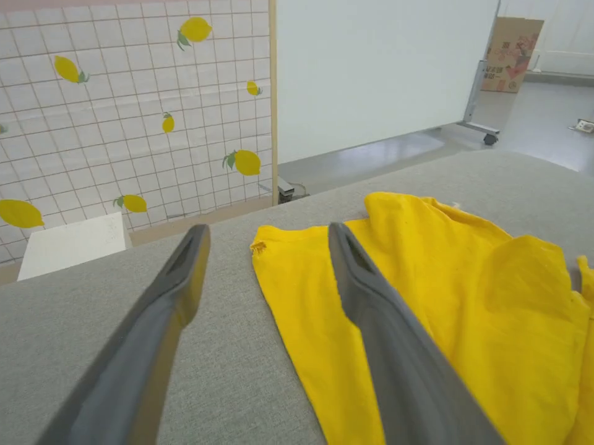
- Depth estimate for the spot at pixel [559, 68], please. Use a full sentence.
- The camera's distance to the spot at pixel [559, 68] comes out to 2515 millimeters.
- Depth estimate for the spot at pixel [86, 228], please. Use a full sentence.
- The camera's distance to the spot at pixel [86, 228] comes out to 683 millimeters.
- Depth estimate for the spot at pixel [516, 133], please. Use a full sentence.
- The camera's distance to the spot at pixel [516, 133] comes out to 1719 millimeters.
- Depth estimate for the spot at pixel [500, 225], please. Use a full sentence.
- The camera's distance to the spot at pixel [500, 225] comes out to 374 millimeters.
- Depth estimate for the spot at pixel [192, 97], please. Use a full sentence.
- The camera's distance to the spot at pixel [192, 97] comes out to 693 millimeters.
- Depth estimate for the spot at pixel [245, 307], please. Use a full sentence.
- The camera's distance to the spot at pixel [245, 307] comes out to 259 millimeters.
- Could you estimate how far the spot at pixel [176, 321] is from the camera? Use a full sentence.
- The spot at pixel [176, 321] appears at a camera distance of 73 millimeters.
